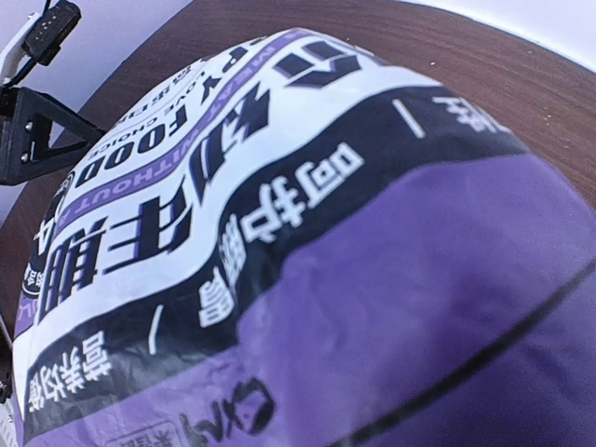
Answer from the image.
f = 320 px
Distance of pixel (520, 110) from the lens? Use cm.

26.2 centimetres.

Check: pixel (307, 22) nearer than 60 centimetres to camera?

Yep.

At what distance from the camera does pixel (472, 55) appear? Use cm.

30.3 centimetres.

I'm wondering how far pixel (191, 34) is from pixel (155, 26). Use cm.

16.7 centimetres.

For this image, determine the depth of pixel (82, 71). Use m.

0.433 metres.

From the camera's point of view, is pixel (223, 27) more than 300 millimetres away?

Yep.

